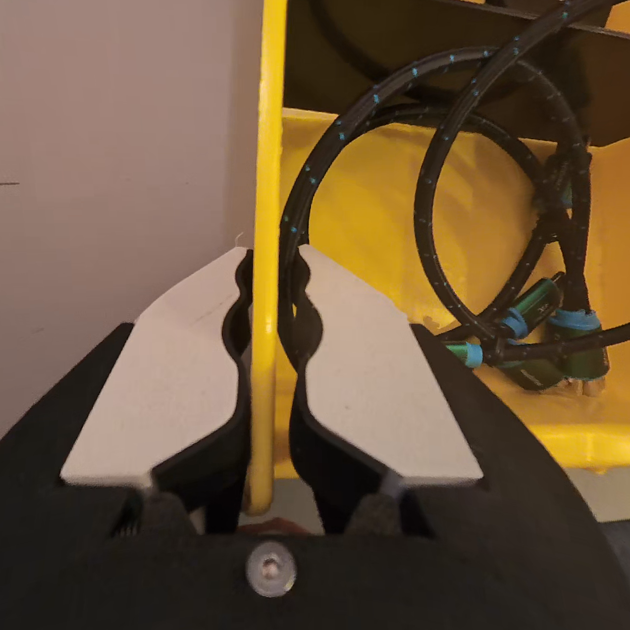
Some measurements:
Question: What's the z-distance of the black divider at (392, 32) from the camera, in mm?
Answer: Roughly 134 mm from the viewpoint.

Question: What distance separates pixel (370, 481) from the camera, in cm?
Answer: It's 6.7 cm away.

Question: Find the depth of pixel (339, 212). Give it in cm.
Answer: About 19.1 cm from the camera.

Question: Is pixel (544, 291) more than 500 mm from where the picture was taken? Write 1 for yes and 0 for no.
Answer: 0

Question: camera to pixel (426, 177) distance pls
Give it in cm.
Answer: Approximately 13.8 cm.

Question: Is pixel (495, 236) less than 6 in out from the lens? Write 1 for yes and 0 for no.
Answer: 0

